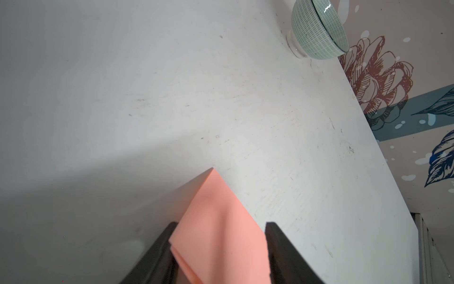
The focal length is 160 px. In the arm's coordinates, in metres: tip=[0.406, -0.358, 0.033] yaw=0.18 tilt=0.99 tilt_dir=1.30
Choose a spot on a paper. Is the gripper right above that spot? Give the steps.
Paper: at (218, 240)
Spot straight below the gripper: (221, 228)
Offset right in the picture: about -0.002 m
Offset up in the picture: about -0.006 m
Picture right, in the arm's axes = (cos(yaw), sin(yaw)) = (cos(0.18), sin(0.18)) = (0.984, 0.179)
Picture up, in the arm's axes = (-sin(yaw), cos(yaw)) = (-0.179, 0.984)
Move = offset right * picture right + offset up * picture up = -0.002 * (0.984, 0.179) + (-0.006) * (-0.179, 0.984) = (-0.001, -0.006) m
Target = tip + move = (0.406, -0.358) + (-0.001, -0.006) = (0.405, -0.364) m
Length of the move = sqrt((-0.001)^2 + (-0.006)^2) = 0.006 m
Lined up (within 0.02 m)? 0.006 < 0.02, so yes
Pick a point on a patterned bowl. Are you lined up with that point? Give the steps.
Patterned bowl: at (316, 36)
Spot straight below the gripper: (221, 228)
Offset right in the picture: about 0.136 m
Offset up in the picture: about 0.220 m
Picture right, in the arm's axes = (cos(yaw), sin(yaw)) = (cos(0.18), sin(0.18)) = (0.984, 0.179)
Picture up, in the arm's axes = (-sin(yaw), cos(yaw)) = (-0.179, 0.984)
Move = offset right * picture right + offset up * picture up = 0.136 * (0.984, 0.179) + 0.220 * (-0.179, 0.984) = (0.094, 0.241) m
Target = tip + move = (0.406, -0.358) + (0.094, 0.241) = (0.500, -0.117) m
Length of the move = sqrt(0.094^2 + 0.241^2) = 0.259 m
Lined up (within 0.02 m)? 0.259 >= 0.02, so no
